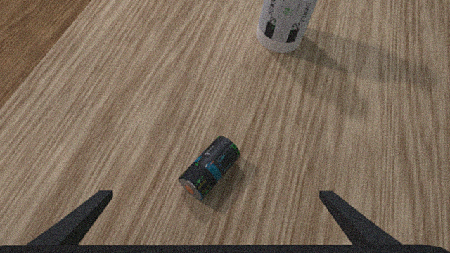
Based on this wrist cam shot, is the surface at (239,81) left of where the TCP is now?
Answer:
nope
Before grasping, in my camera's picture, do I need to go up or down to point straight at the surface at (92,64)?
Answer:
up
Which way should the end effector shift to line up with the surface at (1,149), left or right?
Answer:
left
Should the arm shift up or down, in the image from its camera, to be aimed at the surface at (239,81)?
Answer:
up
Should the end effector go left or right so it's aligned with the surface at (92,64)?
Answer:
left
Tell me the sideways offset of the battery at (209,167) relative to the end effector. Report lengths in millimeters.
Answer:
6 millimeters to the left
